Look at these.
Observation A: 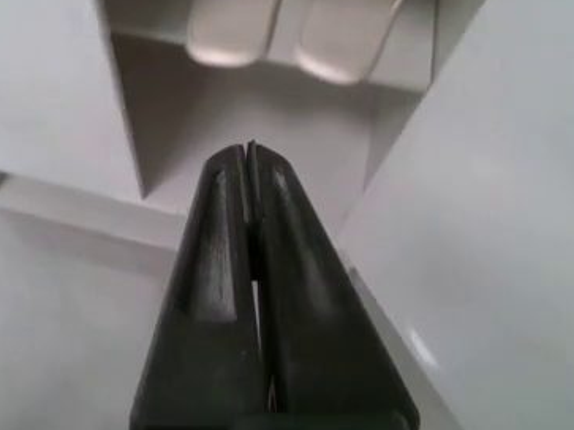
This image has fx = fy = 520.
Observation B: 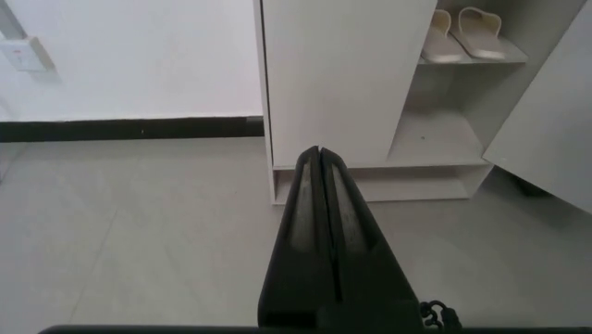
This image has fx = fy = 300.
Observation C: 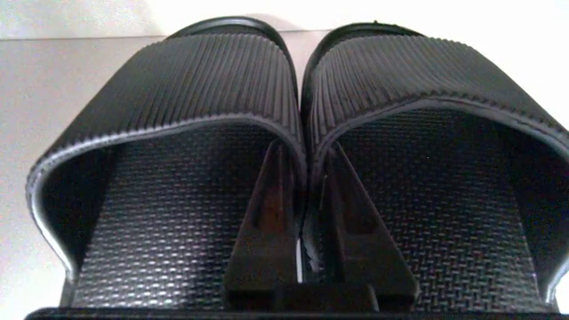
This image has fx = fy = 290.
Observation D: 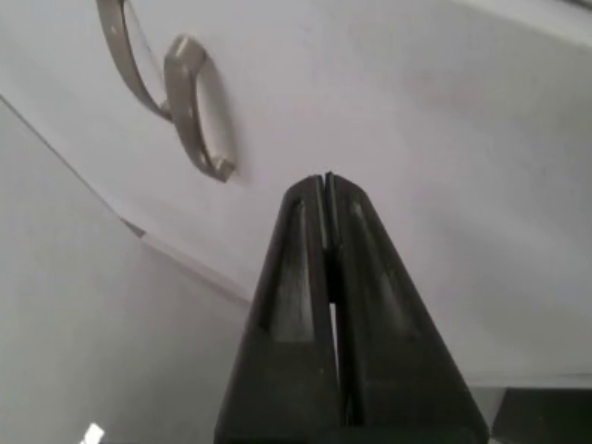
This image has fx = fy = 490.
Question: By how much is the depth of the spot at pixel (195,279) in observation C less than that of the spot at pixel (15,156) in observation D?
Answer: 94.1 cm.

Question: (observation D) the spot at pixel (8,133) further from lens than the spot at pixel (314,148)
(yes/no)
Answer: Yes.

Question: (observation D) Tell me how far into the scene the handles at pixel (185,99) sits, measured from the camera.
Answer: 20.9 cm.

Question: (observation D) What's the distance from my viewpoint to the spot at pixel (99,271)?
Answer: 99.4 cm.

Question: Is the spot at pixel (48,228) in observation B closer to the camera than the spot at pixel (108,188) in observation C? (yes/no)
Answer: No.

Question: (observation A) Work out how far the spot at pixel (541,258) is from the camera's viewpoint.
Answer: 41.8 cm.

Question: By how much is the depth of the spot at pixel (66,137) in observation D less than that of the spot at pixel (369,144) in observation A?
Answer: 25.5 cm.

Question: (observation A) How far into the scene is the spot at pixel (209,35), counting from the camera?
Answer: 48.5 cm.

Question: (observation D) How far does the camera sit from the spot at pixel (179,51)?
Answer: 19.4 cm.

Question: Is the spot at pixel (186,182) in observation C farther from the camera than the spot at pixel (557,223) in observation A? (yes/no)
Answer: No.

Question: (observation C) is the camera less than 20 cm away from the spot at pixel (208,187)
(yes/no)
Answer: Yes.

